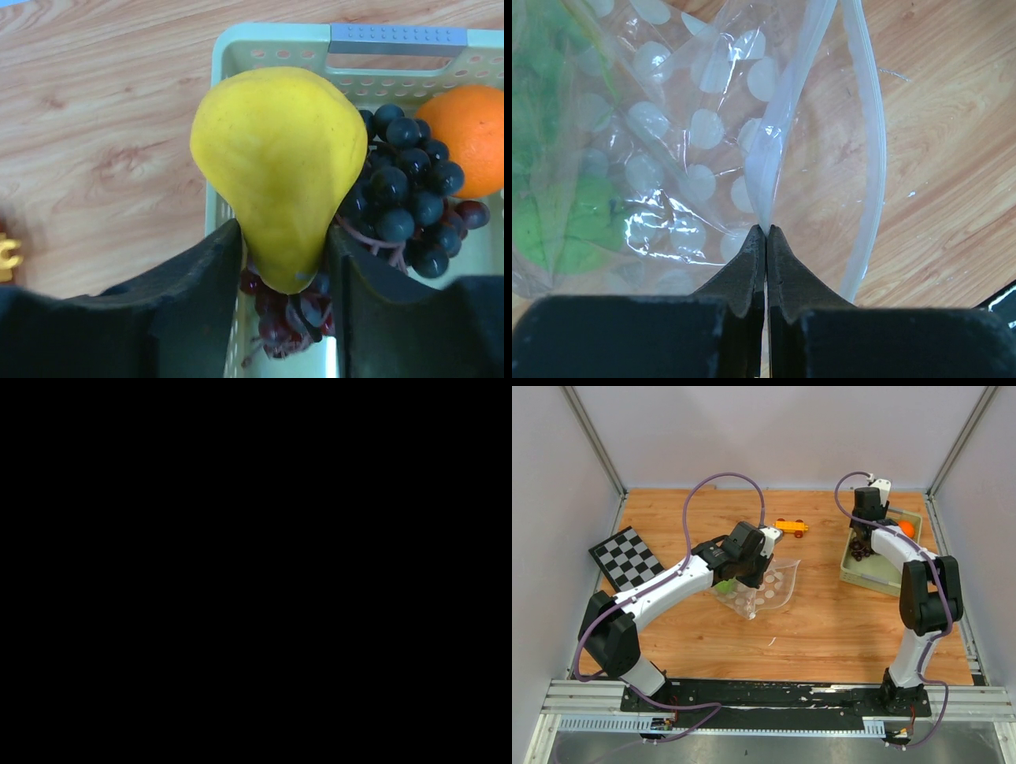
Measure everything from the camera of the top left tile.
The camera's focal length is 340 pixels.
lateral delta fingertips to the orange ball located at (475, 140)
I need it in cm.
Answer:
10.9 to the right
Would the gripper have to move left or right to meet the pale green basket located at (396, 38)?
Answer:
right
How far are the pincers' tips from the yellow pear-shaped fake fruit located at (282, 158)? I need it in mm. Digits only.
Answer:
47
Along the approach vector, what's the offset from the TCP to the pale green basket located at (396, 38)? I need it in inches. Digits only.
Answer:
4.0
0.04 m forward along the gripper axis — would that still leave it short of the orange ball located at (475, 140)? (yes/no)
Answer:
yes
